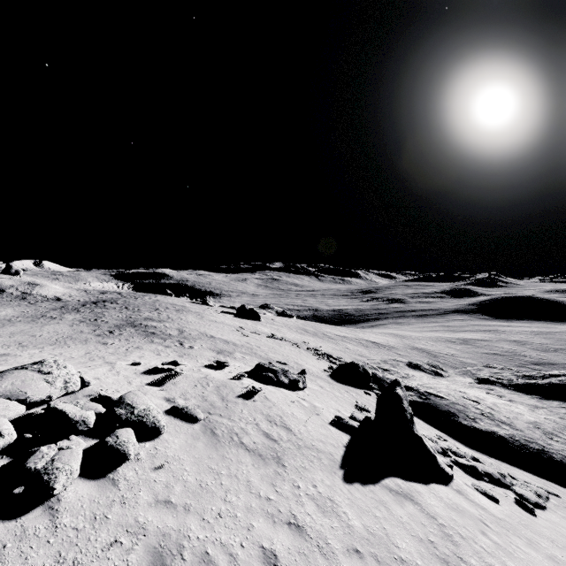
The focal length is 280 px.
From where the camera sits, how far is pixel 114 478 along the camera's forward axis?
247 inches

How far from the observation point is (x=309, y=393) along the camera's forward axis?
53.2 ft

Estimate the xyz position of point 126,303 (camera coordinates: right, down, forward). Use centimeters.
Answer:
(-2761, 368, 5006)

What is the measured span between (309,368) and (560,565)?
1862cm

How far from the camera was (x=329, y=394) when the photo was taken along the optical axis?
1795 cm

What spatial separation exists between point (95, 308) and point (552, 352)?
86.0 meters

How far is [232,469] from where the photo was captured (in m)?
7.55

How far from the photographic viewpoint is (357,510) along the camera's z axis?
24.6ft

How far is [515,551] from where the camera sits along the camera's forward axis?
7980mm

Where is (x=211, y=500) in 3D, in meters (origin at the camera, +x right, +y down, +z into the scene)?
(-1.61, 4.92, 6.38)

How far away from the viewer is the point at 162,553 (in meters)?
5.02

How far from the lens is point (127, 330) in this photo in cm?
2805

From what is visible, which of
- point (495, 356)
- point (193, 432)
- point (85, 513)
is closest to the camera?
point (85, 513)

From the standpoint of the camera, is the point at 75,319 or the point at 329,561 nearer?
the point at 329,561

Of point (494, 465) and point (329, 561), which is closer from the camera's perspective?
point (329, 561)

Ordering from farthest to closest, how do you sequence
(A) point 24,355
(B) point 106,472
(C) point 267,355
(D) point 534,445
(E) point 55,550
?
(C) point 267,355 > (D) point 534,445 > (A) point 24,355 > (B) point 106,472 > (E) point 55,550

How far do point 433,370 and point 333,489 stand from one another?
3473 centimetres

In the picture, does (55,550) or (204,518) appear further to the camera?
(204,518)

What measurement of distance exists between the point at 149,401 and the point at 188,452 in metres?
2.33

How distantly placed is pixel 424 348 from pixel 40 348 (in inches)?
2360

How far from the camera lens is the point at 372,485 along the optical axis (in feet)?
28.7

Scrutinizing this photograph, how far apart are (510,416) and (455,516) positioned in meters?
18.8

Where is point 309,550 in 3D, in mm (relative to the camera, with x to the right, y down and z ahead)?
(568, 5635, 5961)
